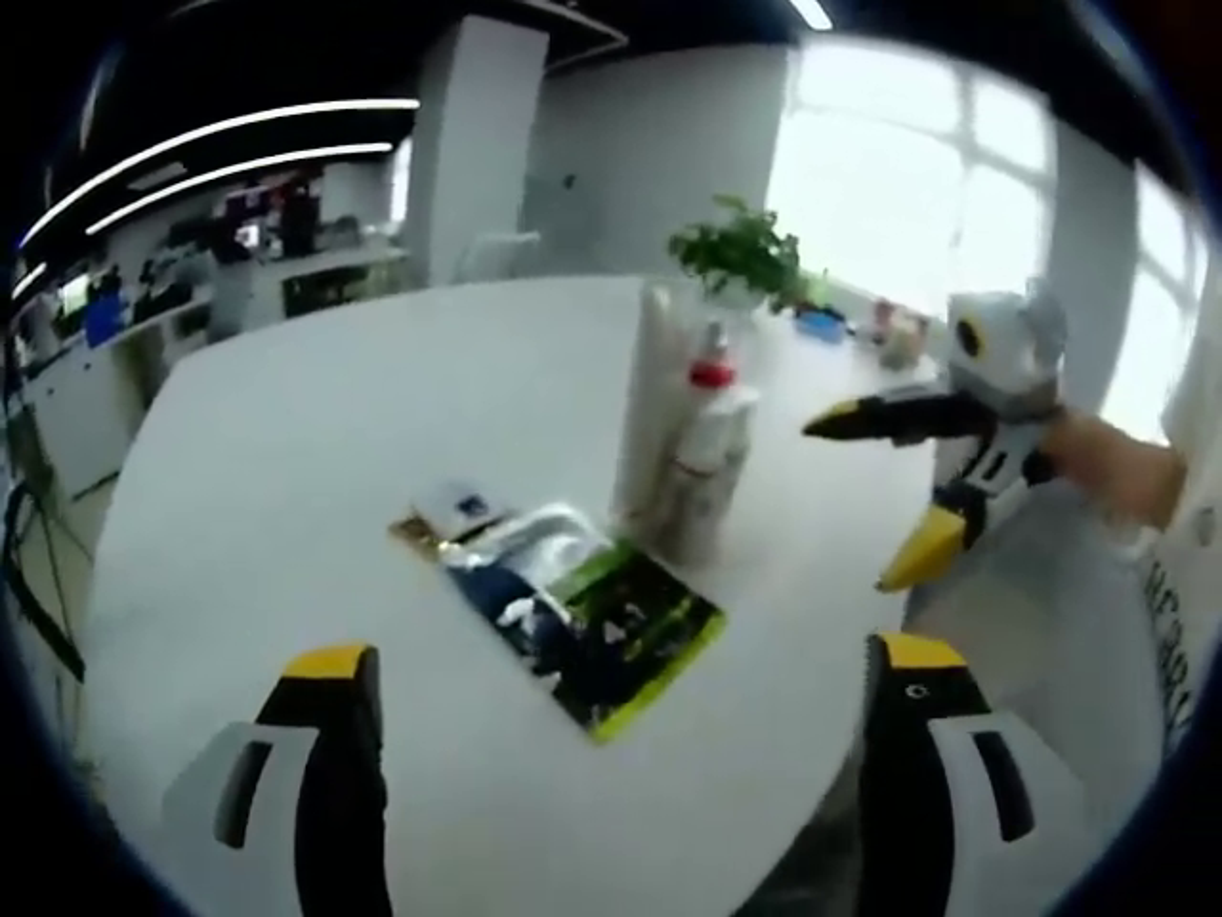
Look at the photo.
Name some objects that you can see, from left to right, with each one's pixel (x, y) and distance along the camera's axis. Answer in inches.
blue object: [489, 587], 9.5 in
white chair: [491, 256], 44.8 in
green potted plant: [741, 260], 35.1 in
blue object: [823, 325], 43.8 in

